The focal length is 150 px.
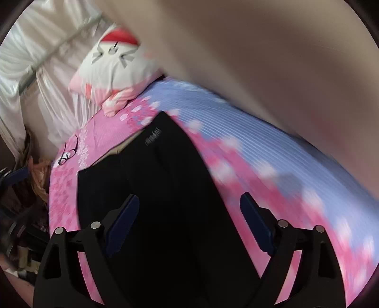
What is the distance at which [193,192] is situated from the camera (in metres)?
0.213

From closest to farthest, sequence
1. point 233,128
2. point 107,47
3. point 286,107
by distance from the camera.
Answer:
point 286,107, point 233,128, point 107,47

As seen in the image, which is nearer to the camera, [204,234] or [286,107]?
[286,107]

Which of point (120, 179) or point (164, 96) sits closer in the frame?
point (120, 179)

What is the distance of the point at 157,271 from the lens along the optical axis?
15.5 centimetres

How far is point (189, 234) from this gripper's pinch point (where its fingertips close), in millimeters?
89

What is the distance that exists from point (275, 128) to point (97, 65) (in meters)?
0.553

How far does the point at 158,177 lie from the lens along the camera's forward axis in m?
0.249

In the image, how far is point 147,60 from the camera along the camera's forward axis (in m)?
0.422

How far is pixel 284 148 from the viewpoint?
19.8cm

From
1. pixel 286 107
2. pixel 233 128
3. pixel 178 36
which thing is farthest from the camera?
pixel 233 128

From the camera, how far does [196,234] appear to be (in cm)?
17.7

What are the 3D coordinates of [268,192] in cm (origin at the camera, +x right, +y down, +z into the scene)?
(11.1, 5.3, 17.6)

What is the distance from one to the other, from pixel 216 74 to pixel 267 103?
93mm

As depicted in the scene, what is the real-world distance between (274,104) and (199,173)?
5.92 inches

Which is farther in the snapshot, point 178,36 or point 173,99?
point 173,99

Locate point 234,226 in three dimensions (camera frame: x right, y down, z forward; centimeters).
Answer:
(6.0, 9.4, 16.9)

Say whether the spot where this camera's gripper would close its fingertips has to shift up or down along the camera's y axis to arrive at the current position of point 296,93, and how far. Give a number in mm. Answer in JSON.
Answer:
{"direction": "up", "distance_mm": 93}

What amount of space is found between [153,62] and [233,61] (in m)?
0.416

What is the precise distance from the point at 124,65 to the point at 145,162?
14.34 inches

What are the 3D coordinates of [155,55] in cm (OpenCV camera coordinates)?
(-8.9, -26.3, 31.3)

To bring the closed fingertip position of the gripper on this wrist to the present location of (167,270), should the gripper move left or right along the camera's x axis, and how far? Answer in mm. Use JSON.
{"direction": "left", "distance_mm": 30}

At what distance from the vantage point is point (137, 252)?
179 millimetres

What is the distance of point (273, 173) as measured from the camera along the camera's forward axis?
0.614 ft

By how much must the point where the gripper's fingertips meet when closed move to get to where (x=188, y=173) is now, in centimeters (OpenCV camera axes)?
(-0.1, -0.7, 10.6)

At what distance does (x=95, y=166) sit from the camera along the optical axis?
32.3 centimetres

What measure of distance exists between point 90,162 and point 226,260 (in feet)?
1.305
